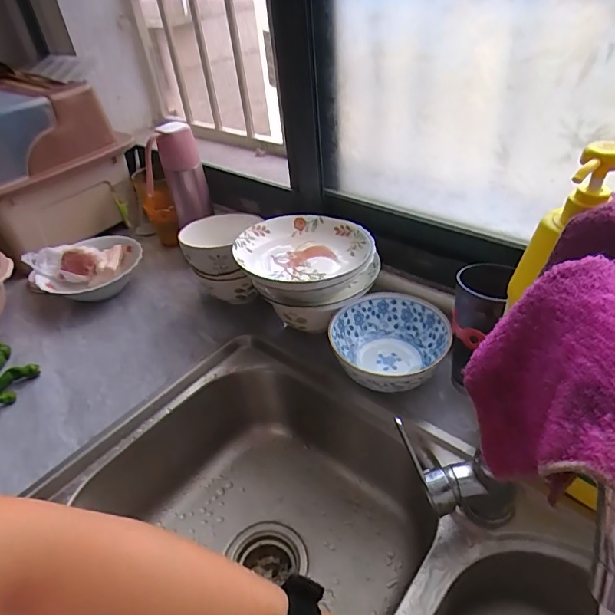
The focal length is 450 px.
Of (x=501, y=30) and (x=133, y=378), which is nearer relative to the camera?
(x=501, y=30)

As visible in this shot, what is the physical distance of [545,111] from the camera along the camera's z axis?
46.4cm

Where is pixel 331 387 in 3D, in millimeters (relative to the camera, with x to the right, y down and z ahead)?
(33, 109, 614)

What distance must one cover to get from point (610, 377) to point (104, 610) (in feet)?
0.816

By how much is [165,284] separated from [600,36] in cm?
72.4

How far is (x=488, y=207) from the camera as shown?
54.9 centimetres

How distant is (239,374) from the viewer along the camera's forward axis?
0.659m

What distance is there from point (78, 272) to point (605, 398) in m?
0.822

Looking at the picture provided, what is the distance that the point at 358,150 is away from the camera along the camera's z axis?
63.6 centimetres

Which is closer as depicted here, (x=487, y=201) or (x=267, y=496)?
(x=487, y=201)

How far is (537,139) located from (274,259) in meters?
0.337

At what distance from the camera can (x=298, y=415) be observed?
69.3cm

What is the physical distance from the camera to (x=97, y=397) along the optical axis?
0.620 meters

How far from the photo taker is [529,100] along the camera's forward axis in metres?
0.476

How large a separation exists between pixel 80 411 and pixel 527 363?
1.881ft

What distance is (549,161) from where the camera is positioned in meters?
0.473

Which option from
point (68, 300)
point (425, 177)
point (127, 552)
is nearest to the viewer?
point (127, 552)

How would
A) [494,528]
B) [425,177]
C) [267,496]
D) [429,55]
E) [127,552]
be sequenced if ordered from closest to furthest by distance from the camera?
1. [127,552]
2. [494,528]
3. [429,55]
4. [425,177]
5. [267,496]

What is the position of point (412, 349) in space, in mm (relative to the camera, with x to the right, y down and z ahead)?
(143, 57, 612)

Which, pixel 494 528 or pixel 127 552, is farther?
pixel 494 528

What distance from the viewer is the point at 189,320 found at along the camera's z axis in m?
0.761

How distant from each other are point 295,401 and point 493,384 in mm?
460

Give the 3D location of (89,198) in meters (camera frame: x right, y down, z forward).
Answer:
(-0.461, -0.231, 0.955)
